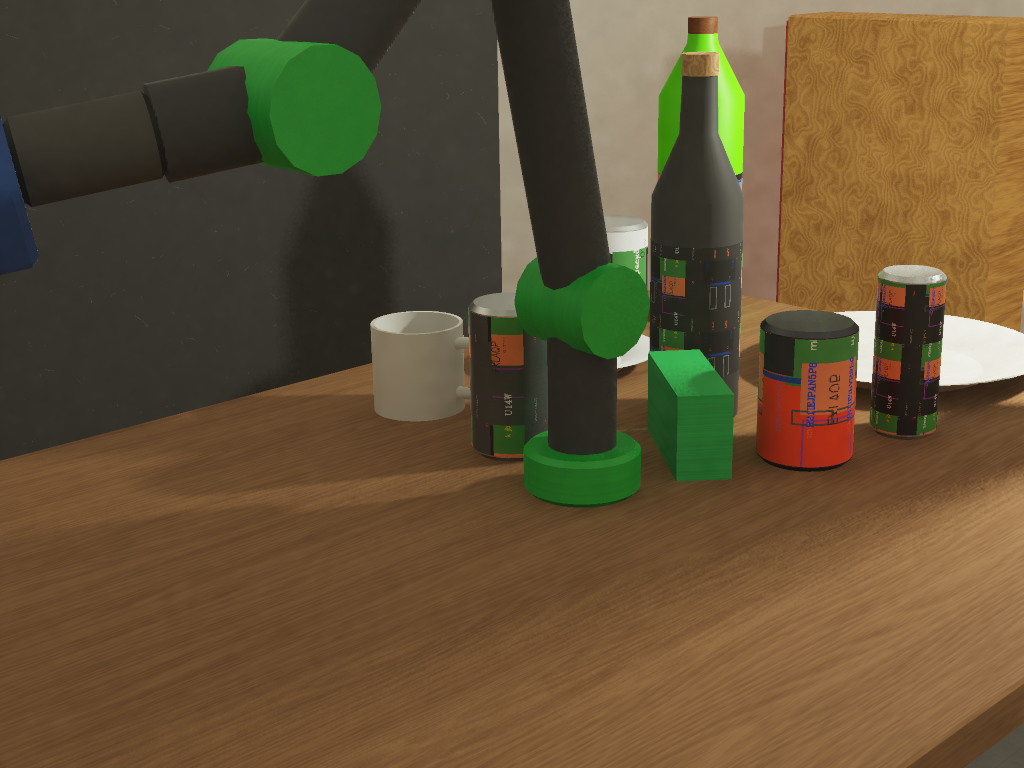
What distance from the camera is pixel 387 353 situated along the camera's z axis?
1237mm

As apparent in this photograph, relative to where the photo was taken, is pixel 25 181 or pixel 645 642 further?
pixel 645 642

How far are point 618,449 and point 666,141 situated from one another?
0.53 meters

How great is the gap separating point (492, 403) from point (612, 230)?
402 millimetres

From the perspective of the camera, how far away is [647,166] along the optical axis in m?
3.95

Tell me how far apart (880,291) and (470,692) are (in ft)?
1.76

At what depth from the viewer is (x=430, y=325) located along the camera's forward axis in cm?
130.0

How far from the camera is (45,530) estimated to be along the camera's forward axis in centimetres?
103.0

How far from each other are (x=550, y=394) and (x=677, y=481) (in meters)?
0.12

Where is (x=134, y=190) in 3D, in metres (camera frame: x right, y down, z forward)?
(-0.400, -0.205, 1.554)

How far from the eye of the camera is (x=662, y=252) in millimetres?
1199

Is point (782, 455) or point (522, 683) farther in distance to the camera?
point (782, 455)

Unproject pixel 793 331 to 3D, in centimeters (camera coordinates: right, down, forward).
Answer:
(20.9, -3.9, 108.8)

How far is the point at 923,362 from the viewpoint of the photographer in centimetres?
115.9

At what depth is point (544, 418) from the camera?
114.6 cm

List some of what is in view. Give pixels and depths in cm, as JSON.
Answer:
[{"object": "bottle", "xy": [698, 233], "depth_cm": 117.9}]

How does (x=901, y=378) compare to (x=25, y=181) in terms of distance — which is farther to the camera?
(x=901, y=378)

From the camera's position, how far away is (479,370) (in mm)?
1134
